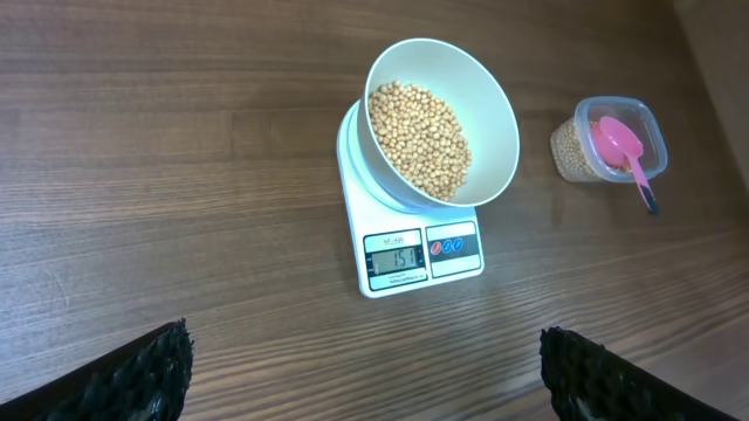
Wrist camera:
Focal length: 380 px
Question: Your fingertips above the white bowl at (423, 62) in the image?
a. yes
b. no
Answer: b.

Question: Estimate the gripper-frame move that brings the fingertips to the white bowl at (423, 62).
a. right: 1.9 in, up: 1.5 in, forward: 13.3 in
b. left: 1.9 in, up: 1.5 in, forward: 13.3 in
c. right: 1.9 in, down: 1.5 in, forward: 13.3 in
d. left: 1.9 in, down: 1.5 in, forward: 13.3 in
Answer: a.

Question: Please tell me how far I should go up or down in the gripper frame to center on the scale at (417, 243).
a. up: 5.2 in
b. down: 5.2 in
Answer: b.

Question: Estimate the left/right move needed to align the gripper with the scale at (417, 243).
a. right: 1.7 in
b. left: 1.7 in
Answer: a.

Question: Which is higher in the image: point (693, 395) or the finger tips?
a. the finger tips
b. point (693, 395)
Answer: a.

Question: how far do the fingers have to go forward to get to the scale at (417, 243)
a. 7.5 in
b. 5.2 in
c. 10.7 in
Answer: c.

